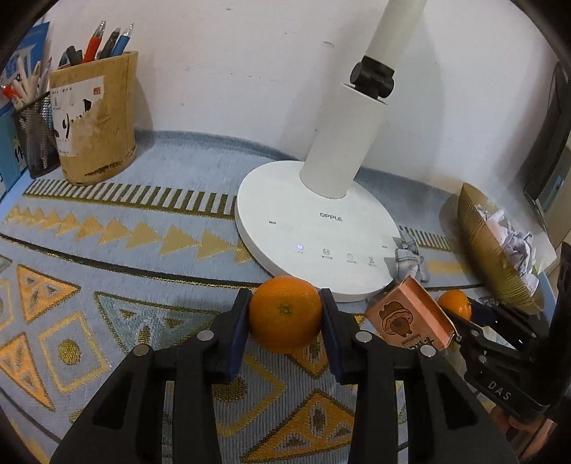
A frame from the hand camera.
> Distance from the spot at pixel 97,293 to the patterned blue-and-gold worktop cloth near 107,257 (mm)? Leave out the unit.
37
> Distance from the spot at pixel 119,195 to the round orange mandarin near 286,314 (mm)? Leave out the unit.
235
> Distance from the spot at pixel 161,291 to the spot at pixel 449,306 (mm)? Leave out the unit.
270
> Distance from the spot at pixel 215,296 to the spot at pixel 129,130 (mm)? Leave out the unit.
246
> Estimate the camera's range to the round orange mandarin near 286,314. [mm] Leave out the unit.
104
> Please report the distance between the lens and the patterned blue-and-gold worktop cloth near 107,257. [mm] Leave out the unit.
154
